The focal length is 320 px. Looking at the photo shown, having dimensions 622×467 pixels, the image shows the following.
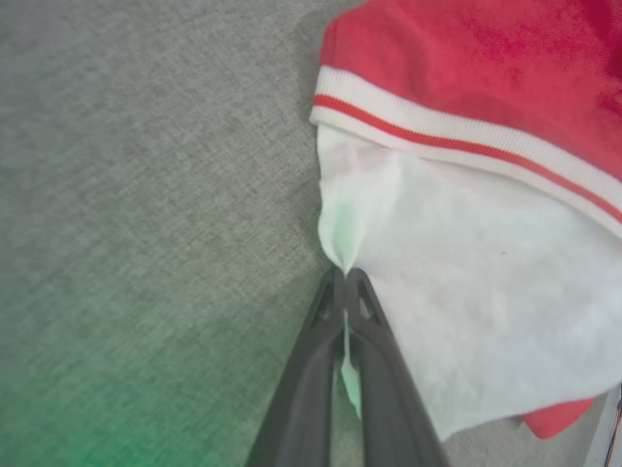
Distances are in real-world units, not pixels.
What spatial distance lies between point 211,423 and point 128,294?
0.042 meters

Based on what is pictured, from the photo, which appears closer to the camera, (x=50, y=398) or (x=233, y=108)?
(x=50, y=398)

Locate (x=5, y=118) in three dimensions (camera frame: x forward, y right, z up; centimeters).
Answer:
(8.0, -7.3, 2.7)

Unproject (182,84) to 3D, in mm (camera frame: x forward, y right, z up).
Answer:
(96, -37, 44)

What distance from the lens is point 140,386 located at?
87mm

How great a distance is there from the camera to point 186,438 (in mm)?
90

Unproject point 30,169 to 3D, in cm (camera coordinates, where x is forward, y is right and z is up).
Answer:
(8.1, -6.7, 1.5)

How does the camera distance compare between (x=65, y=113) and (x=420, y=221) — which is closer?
(x=65, y=113)

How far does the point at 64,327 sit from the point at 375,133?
10.0cm

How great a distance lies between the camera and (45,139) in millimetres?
83

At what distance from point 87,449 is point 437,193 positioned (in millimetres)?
119

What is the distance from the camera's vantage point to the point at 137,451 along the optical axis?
0.282 ft

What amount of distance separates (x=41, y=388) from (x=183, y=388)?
3.1cm

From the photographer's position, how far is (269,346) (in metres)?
0.100

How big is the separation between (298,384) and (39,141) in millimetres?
84

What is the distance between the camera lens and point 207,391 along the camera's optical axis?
93 mm

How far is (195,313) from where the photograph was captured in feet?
0.304

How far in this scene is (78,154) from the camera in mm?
85

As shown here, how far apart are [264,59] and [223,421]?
11.2cm

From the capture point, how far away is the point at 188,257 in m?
0.093
